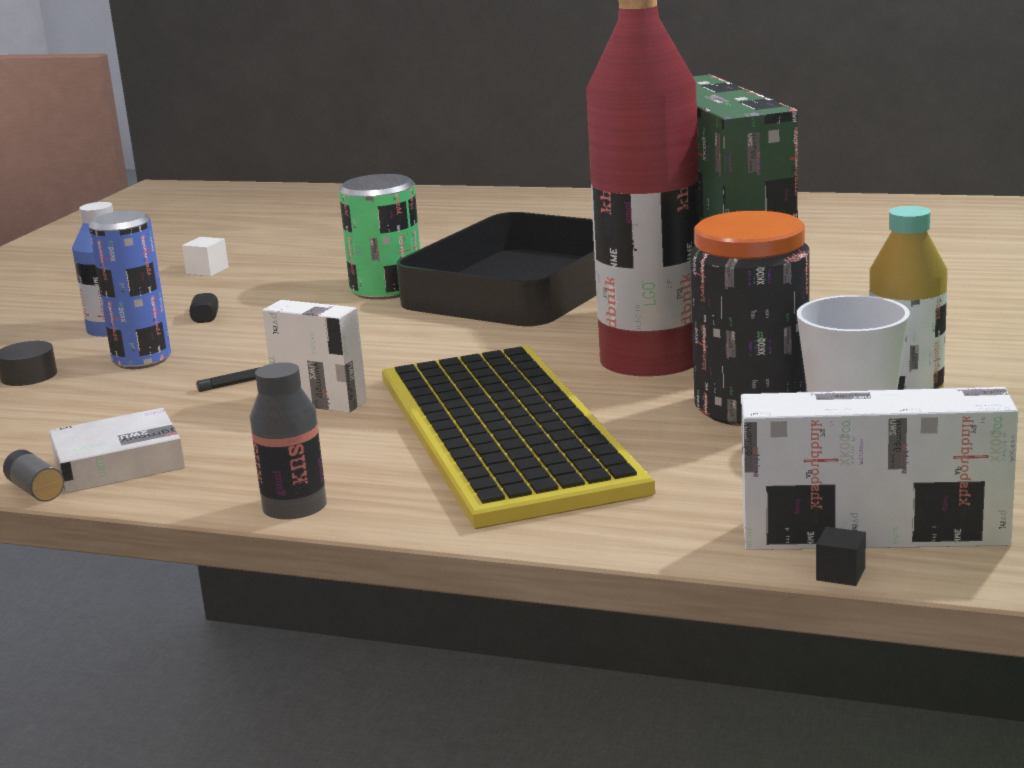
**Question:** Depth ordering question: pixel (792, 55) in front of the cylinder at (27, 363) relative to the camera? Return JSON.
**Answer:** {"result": false}

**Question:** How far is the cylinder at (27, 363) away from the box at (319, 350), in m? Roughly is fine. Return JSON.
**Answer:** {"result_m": 0.3}

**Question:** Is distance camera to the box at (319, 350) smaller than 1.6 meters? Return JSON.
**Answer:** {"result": true}

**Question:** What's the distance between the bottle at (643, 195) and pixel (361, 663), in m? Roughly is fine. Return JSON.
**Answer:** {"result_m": 1.1}

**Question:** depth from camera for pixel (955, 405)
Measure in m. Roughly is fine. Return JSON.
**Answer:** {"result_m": 1.0}

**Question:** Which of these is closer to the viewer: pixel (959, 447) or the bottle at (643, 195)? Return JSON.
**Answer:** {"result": "pixel (959, 447)"}

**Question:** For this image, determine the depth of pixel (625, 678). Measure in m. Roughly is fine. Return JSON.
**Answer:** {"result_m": 2.1}

